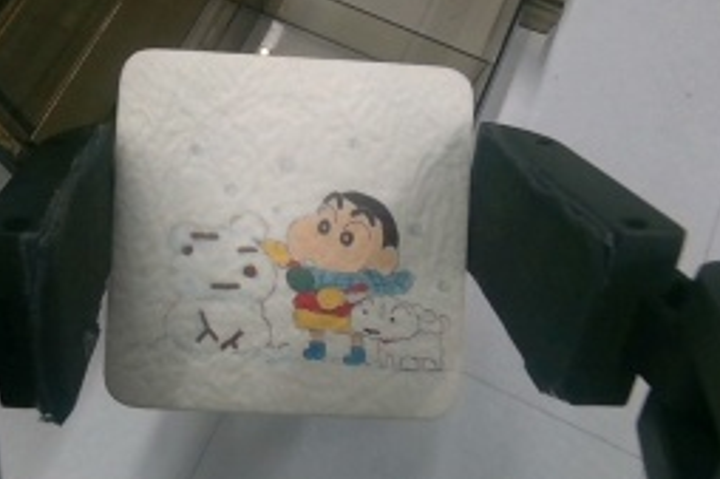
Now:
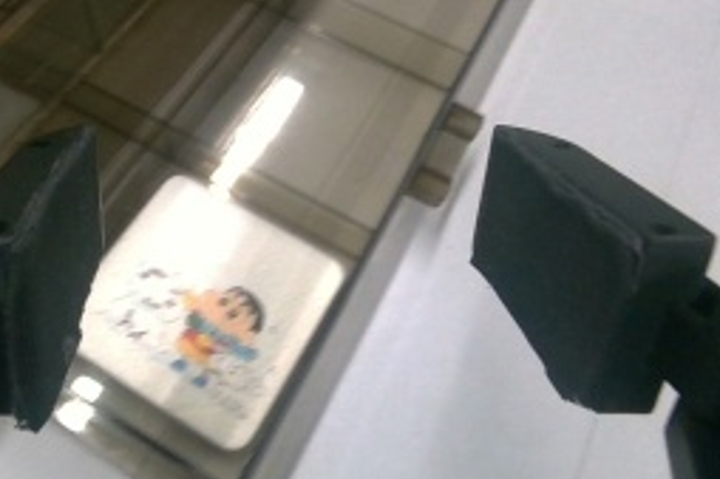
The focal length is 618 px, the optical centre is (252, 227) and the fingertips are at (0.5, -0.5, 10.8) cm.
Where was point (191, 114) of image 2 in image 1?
out of view
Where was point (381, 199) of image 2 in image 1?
[482, 35]
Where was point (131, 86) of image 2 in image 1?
out of view
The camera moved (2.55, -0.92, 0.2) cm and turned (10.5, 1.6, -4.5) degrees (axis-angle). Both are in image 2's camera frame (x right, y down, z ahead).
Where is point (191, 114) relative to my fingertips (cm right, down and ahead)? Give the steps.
Same point in image 1: out of view, so can't triangulate
Depth ≈ 19.8 cm
Right of the camera = (x - centre x) × depth / focal length = (191 - 252) × 19.8 / 618 = -2.0 cm
Down from the camera = (y - centre y) × depth / focal length = (114 - 227) × 19.8 / 618 = -3.6 cm
Offset = (right, down, depth) - fingertips = (-2.0, -3.6, 19.8) - (0.5, -0.5, 10.8) = (-2.5, -3.1, 9.0) cm
Would closing now pinch that exact spot? no
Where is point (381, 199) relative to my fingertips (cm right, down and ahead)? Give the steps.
Same point in image 1: (482, 35)
Lens distortion: small
With the camera's turn undone = (482, 35) rotated by (-10.5, -1.6, 4.5) degrees = (464, 172)
Shift in x = 464 - 381 = 83 px
Pixels from centre = 464 - 252 = 212 px
Depth = (focal length × move right - pixels from centre × move ahead) / shift = (618 × 2.55 - 212 × 0.2) / 83 = (1575.9 - 42.4) / 83 = 1533.5 / 83 = 18.5 cm
Right of the camera = (x - centre x) × depth / focal length = (381 - 252) × 18.5 / 618 = 3.9 cm
Down from the camera = (y - centre y) × depth / focal length = (199 - 227) × 18.5 / 618 = -0.8 cm
Offset = (right, down, depth) - fingertips = (3.9, -0.8, 18.5) - (0.5, -0.5, 10.8) = (3.4, -0.3, 7.7) cm
Would closing now pinch that exact spot? no
